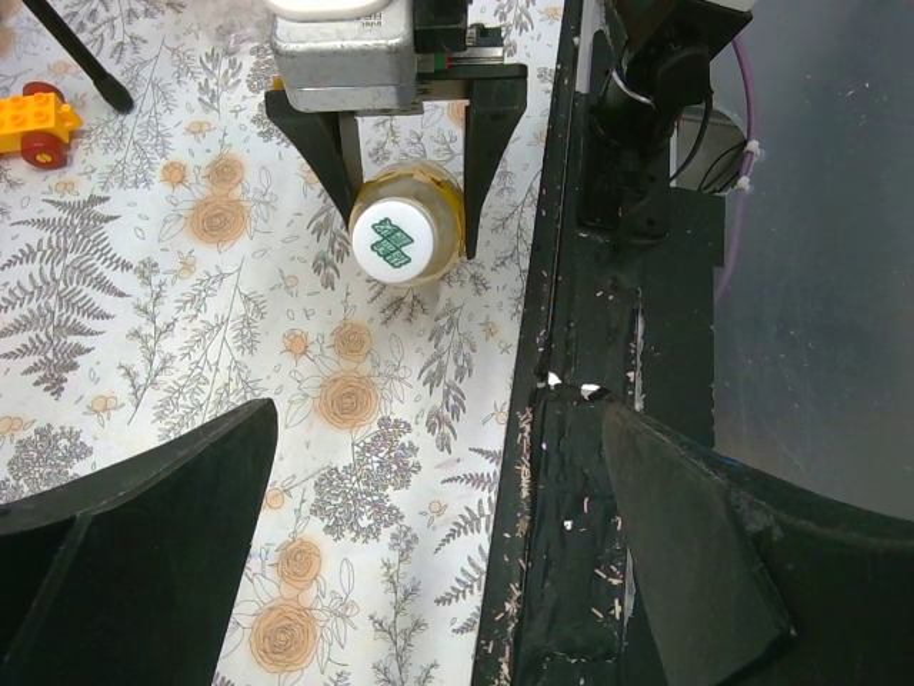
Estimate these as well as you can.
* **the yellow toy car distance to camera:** 15.9 inches
